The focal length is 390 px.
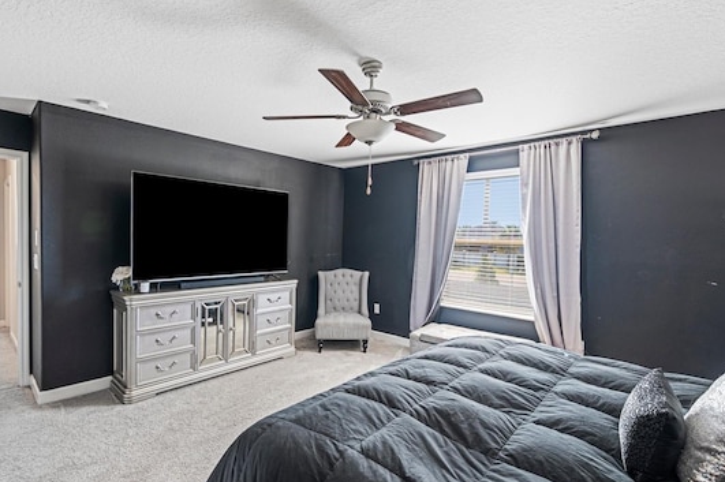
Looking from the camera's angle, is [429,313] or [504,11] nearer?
[504,11]

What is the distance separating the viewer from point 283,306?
14.5ft

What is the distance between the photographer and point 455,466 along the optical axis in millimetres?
1340

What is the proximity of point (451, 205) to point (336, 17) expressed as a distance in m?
3.09

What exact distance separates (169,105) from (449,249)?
3.25 m

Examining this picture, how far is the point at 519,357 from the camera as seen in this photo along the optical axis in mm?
2393

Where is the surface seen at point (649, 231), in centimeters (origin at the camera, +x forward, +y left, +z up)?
(347, -243, 9)

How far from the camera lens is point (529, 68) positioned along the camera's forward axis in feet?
7.73

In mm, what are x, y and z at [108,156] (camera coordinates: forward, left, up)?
(3321, 2298, 767)

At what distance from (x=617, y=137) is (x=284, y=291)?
362 centimetres

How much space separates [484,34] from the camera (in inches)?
76.8

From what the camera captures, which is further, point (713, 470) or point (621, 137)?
point (621, 137)

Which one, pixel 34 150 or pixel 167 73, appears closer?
pixel 167 73

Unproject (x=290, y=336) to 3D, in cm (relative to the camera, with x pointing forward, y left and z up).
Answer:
(448, 85, -110)

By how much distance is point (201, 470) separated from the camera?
7.62 ft

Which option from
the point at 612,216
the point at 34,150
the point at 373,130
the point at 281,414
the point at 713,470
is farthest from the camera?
the point at 612,216

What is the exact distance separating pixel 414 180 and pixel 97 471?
411 centimetres

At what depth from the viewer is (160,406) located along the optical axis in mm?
3094

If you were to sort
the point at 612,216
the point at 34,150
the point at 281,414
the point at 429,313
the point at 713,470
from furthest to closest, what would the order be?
the point at 429,313 → the point at 612,216 → the point at 34,150 → the point at 281,414 → the point at 713,470

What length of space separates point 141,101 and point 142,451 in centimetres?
251

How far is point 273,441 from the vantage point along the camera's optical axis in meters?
1.45

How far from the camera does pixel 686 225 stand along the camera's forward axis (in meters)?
3.31

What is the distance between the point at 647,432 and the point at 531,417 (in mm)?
426
